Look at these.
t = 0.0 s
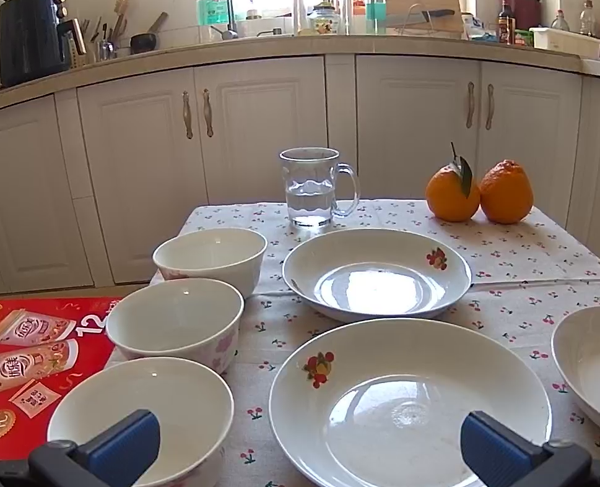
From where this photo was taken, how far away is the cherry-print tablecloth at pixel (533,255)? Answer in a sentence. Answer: Along the camera's viewing axis, the cherry-print tablecloth at pixel (533,255) is 0.53 m out.
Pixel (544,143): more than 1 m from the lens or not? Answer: yes
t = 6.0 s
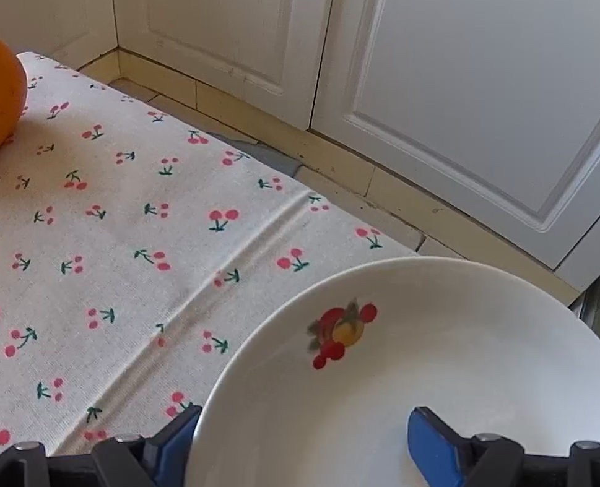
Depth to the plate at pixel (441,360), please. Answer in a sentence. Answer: The plate at pixel (441,360) lies at roughly 0.16 m from the camera.
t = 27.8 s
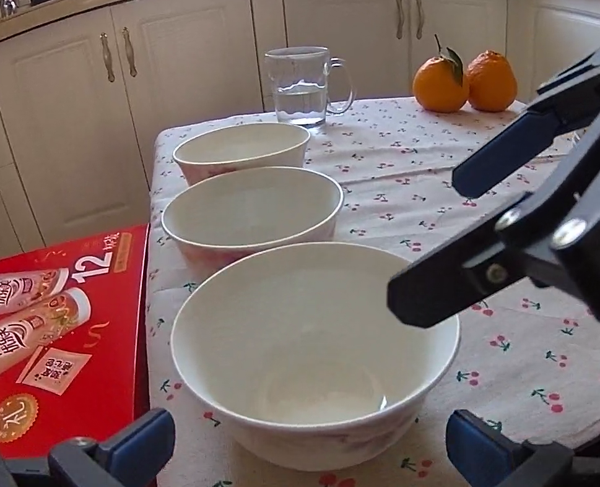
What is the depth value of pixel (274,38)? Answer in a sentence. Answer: In this image, the depth of pixel (274,38) is roughly 1.20 m.
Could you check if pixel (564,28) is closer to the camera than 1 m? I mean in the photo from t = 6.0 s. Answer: yes
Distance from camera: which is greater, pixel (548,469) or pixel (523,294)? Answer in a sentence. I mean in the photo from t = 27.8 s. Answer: Of pixel (548,469) and pixel (523,294), the camera is farther from pixel (523,294).
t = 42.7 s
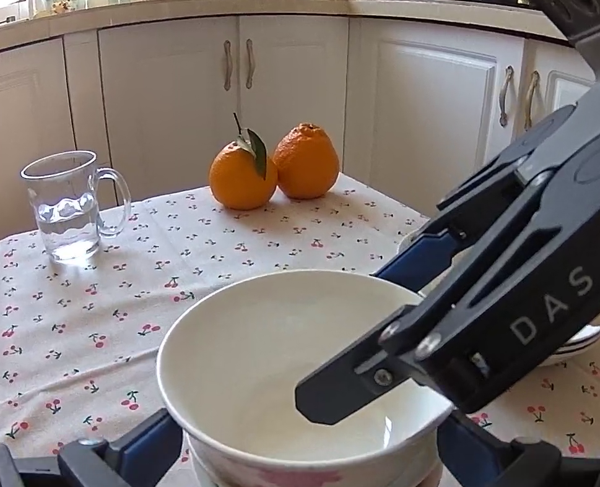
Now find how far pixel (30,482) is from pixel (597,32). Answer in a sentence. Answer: The distance from pixel (597,32) to pixel (30,482) is 0.19 m.
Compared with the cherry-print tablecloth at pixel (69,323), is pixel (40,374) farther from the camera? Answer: no
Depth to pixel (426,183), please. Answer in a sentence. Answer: The z-distance from the camera to pixel (426,183) is 1.25 m.
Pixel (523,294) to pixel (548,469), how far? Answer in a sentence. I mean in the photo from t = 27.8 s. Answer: The distance from pixel (523,294) to pixel (548,469) is 0.21 m.
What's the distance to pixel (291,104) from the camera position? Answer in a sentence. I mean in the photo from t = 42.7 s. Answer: The z-distance from the camera to pixel (291,104) is 1.35 m.
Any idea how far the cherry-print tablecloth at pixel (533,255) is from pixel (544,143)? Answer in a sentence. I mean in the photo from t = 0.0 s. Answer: The direct distance between the cherry-print tablecloth at pixel (533,255) and pixel (544,143) works out to 1.00 m.
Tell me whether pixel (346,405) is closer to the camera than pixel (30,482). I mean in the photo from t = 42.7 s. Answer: no
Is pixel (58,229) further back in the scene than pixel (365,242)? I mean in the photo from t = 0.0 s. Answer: yes
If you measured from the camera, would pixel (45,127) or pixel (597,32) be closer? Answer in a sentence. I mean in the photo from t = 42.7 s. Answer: Between pixel (45,127) and pixel (597,32), the one closer to the camera is pixel (597,32).
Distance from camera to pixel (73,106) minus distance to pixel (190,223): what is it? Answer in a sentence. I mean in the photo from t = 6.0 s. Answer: Compared with pixel (190,223), pixel (73,106) is farther from the lens by 0.05 m.
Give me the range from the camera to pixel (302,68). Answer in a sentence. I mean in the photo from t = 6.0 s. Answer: The depth of pixel (302,68) is 0.86 m.
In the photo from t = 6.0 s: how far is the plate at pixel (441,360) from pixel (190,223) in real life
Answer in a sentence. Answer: The 3D distance between pixel (190,223) and the plate at pixel (441,360) comes to 0.13 m.
